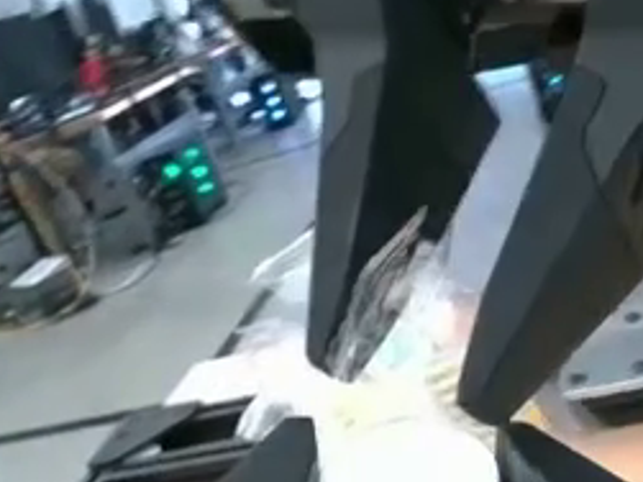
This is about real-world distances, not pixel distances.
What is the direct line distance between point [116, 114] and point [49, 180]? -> 0.53 meters
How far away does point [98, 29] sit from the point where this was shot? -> 5.24 meters
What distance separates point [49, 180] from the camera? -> 4.42 meters
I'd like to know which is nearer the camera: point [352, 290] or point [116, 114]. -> point [352, 290]
